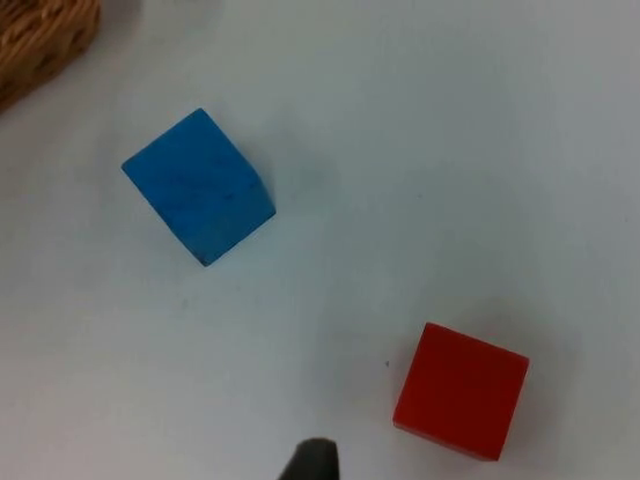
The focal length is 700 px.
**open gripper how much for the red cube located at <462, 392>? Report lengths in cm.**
I'd put it at 4.9 centimetres.

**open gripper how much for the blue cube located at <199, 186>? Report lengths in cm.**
I'd put it at 6.6 centimetres.

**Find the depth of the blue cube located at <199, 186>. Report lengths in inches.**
Estimated at 13.4 inches.

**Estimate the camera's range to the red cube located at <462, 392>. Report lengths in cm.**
30.9 centimetres.

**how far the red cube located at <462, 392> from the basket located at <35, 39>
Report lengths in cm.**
About 26.9 centimetres apart.

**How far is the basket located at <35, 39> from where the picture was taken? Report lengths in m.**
It's roughly 0.351 metres from the lens.

